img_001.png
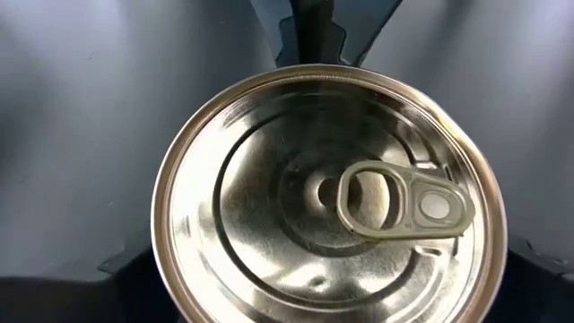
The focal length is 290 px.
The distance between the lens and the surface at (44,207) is 121 mm.
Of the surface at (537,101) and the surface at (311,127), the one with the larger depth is the surface at (537,101).
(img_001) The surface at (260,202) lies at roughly 76 mm from the camera.
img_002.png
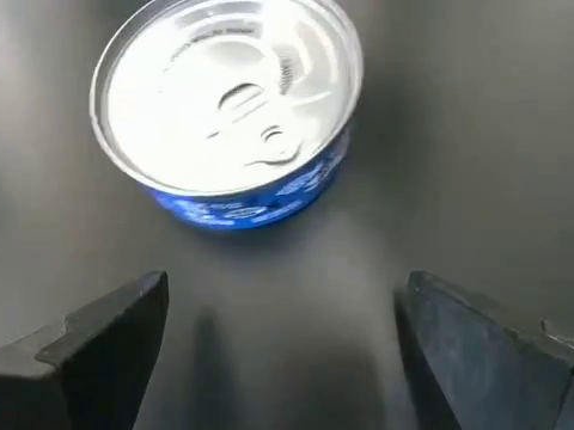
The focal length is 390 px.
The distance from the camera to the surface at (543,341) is 69 mm.
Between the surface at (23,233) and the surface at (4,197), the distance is 20 mm.
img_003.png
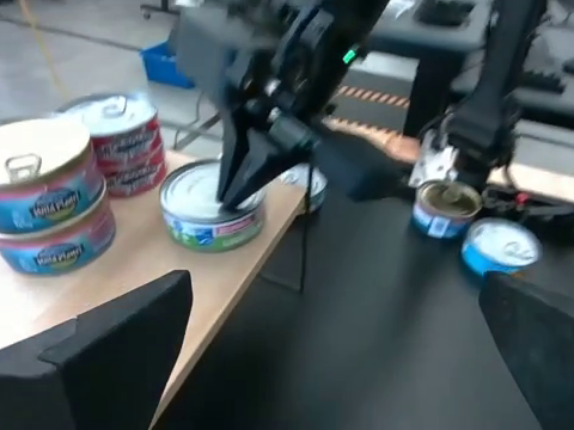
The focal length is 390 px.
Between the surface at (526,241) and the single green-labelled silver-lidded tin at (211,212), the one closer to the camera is the single green-labelled silver-lidded tin at (211,212).
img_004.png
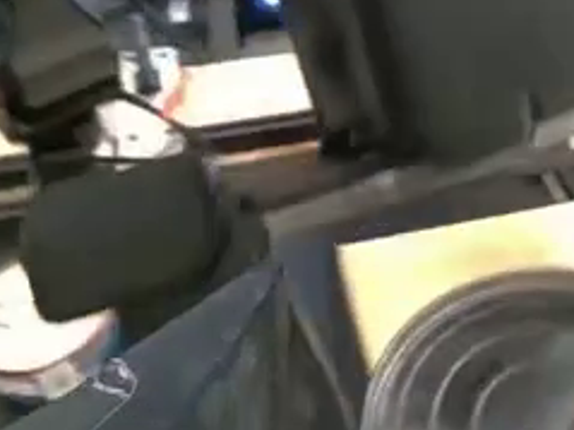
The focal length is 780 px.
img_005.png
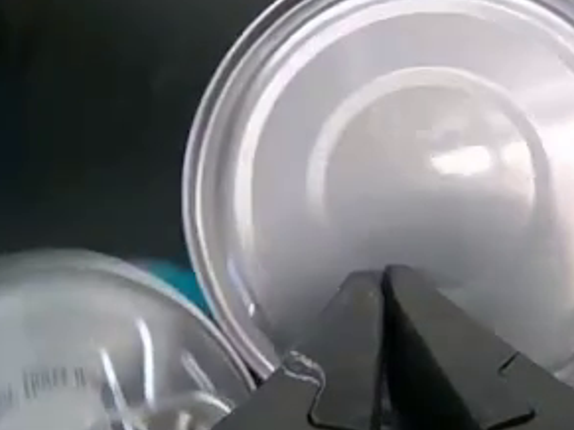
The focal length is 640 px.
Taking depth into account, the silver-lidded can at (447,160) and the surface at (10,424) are 106 mm apart.
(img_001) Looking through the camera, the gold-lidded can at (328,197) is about 75 mm away.
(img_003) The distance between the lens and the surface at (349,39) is 226 mm.
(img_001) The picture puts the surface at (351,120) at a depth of 81 mm.
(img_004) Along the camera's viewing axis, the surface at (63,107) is 543 mm out.
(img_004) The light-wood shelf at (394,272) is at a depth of 360 mm.
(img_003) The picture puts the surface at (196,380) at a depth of 375 mm.
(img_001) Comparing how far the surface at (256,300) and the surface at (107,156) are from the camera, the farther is the surface at (107,156).
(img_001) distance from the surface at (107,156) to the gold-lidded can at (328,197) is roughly 115 mm
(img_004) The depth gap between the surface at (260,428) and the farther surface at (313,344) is 410 mm.
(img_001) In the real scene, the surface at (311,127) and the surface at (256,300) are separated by 47 mm, point to point.
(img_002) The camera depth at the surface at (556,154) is 137 mm.
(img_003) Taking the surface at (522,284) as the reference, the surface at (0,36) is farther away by 3423 mm.
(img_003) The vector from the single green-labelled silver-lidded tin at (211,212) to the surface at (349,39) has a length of 152 mm.
